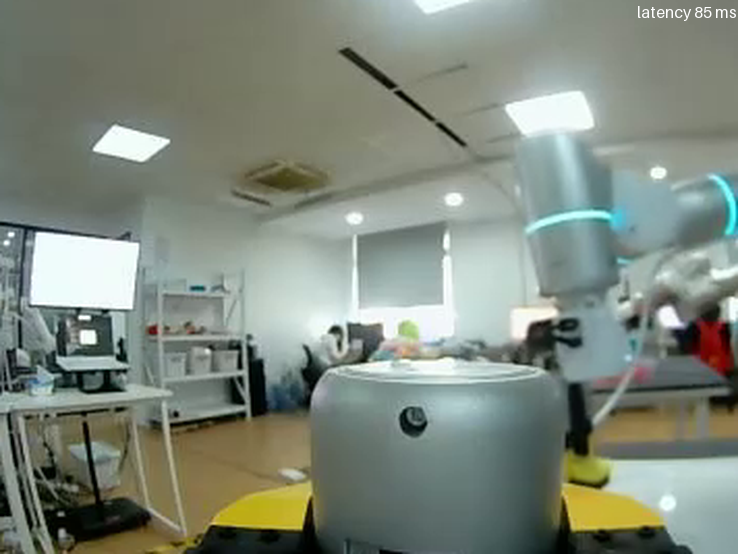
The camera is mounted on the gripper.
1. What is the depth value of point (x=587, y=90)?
8.7 ft.
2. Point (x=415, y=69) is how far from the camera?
8.7 ft.
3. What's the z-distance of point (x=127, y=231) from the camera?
15.7 ft.
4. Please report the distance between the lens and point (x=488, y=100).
9.8 ft.
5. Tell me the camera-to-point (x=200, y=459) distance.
10.2 ft.
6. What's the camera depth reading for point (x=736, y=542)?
0.8 ft.
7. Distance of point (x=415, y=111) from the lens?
10.4 ft.
